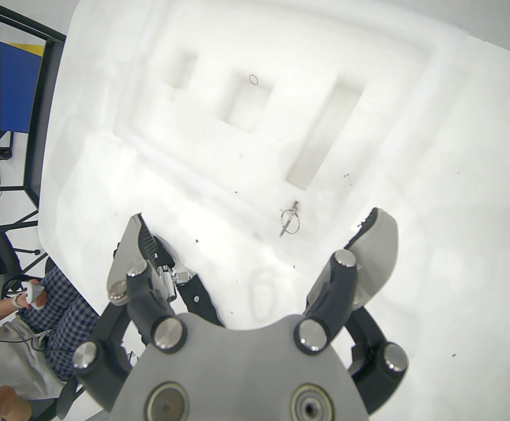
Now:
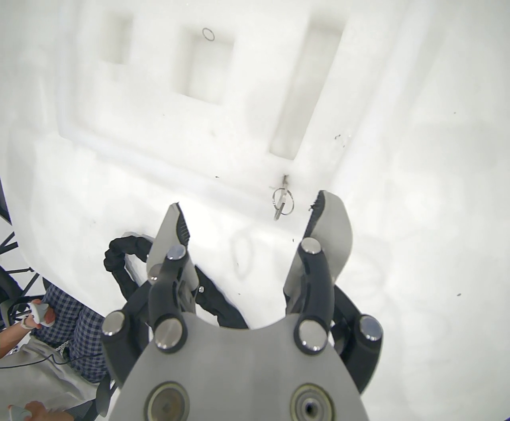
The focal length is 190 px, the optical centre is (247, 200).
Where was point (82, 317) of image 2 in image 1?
[71, 308]
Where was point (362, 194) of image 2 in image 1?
hidden
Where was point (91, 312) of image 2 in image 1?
[82, 305]
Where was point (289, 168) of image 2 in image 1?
[300, 196]
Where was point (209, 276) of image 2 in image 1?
[206, 288]
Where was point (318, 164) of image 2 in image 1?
[327, 196]
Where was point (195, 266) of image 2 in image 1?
[196, 275]
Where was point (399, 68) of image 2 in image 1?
[407, 127]
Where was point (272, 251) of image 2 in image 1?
[272, 273]
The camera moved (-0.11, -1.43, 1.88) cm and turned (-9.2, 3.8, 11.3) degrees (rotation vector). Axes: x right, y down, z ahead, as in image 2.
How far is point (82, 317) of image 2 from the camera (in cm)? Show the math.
In image 1: (71, 308)
Lens distortion: too large to triangulate
Depth ≈ 55.8 cm
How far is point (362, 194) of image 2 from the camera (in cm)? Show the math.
In image 1: hidden, so can't triangulate
Depth ≈ 17.6 cm
